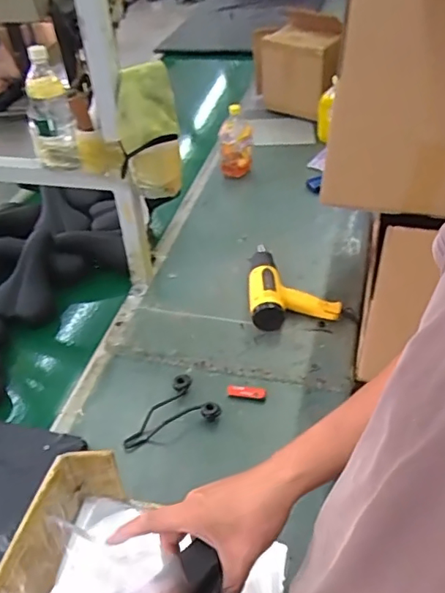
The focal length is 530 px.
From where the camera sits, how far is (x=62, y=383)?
60.75 inches

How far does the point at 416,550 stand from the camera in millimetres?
257

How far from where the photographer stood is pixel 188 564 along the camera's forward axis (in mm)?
496

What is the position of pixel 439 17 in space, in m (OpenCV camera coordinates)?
(0.259, -0.333, 0.677)

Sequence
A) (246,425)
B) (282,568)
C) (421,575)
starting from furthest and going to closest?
1. (246,425)
2. (282,568)
3. (421,575)

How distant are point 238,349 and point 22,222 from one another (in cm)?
78.0

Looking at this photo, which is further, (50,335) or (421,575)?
(50,335)

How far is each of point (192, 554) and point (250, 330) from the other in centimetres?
69.4

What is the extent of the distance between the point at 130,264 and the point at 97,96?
37.4 cm

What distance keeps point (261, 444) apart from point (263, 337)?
0.863 ft

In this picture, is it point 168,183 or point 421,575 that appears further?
point 168,183

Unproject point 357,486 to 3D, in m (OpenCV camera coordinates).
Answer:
(0.092, 0.131, 0.360)

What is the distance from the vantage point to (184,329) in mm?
1181

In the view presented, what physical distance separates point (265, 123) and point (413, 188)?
1345 millimetres

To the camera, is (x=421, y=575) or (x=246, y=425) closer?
(x=421, y=575)

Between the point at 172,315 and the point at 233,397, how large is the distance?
281 millimetres

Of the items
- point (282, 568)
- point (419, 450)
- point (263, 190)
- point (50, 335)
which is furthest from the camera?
point (263, 190)

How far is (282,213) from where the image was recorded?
4.951ft

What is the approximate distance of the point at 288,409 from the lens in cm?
100.8

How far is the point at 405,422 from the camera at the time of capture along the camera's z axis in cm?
30.3

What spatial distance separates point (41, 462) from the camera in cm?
90.3

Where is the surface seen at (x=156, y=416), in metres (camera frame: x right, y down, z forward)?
(-0.125, 0.226, 0.986)

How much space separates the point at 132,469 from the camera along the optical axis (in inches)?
35.89
